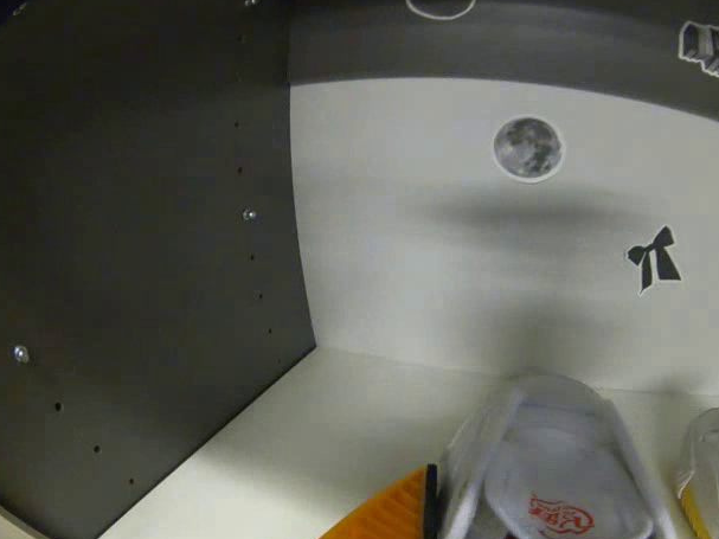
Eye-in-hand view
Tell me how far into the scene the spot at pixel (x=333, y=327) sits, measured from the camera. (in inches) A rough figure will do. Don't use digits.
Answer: thirteen inches
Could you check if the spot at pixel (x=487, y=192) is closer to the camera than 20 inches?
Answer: yes
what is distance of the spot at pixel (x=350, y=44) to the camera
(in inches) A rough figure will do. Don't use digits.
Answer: eight inches
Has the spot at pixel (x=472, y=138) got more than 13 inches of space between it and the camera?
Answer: no
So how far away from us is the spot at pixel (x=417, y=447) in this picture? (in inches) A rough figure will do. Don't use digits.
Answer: eight inches
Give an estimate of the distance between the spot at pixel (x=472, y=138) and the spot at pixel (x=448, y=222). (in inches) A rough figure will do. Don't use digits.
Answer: three inches
